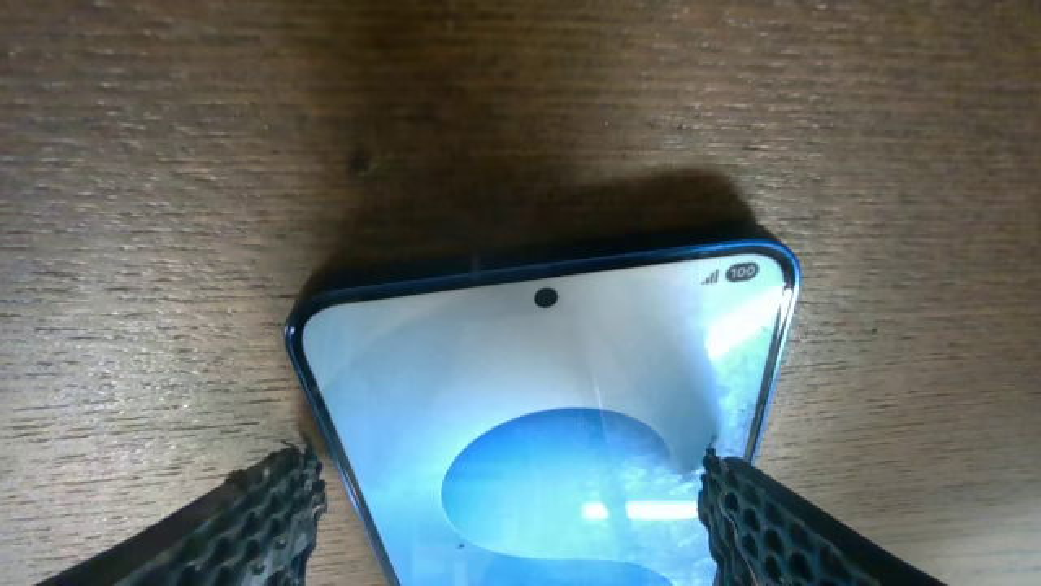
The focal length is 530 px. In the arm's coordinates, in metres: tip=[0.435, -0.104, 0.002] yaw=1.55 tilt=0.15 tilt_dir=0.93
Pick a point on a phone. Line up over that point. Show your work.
Phone: pixel (529, 381)
Spot straight below the gripper: (514, 471)
Error right in the picture ≈ 0.003 m
Error up in the picture ≈ 0.022 m
Picture right, in the arm's axes = (cos(yaw), sin(yaw)) = (cos(1.55), sin(1.55)) = (0.021, 1.000)
Picture up, in the arm's axes = (-sin(yaw), cos(yaw)) = (-1.000, 0.021)
Move = error right × picture right + error up × picture up = 0.003 × (0.021, 1.000) + 0.022 × (-1.000, 0.021) = (-0.022, 0.003) m
New position = tip + move = (0.435, -0.104) + (-0.022, 0.003) = (0.413, -0.101) m
Length of the move = √((-0.022)² + 0.003²) = 0.022 m
Lined up before the move (within 0.02 m)? 0.022 ≥ 0.02, so no
